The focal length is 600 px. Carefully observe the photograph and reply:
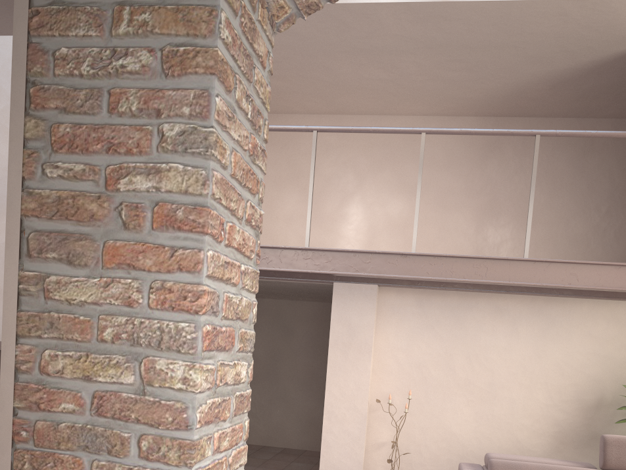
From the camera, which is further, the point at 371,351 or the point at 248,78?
the point at 371,351

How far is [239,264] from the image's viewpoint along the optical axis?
145 centimetres

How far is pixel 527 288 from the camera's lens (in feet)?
17.4

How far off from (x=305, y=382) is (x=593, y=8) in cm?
509

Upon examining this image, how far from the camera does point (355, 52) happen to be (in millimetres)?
6322

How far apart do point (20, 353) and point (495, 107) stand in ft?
22.2

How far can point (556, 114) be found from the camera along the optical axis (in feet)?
23.9

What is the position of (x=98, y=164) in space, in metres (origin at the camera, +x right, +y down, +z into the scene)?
(-0.44, -0.14, 1.32)

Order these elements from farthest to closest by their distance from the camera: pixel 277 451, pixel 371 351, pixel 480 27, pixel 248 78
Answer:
pixel 277 451, pixel 480 27, pixel 371 351, pixel 248 78

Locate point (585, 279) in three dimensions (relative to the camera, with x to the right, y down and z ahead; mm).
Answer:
(2081, 330, 4577)

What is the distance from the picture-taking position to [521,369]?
5185mm

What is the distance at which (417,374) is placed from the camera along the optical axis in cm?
534

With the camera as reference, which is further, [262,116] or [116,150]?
[262,116]

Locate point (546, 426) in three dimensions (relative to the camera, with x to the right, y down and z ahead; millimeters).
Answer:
(2085, 1660, 5047)

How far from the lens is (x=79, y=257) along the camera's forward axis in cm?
129

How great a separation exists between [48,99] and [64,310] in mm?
436

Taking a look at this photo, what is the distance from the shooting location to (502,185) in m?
7.34

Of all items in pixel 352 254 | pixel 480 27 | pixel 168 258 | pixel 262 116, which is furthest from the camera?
pixel 480 27

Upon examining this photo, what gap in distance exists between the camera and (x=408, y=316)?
5459mm

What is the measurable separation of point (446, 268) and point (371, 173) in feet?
10.0

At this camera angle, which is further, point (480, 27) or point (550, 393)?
point (480, 27)

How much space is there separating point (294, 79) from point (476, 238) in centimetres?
271

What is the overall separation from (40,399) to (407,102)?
6562 mm
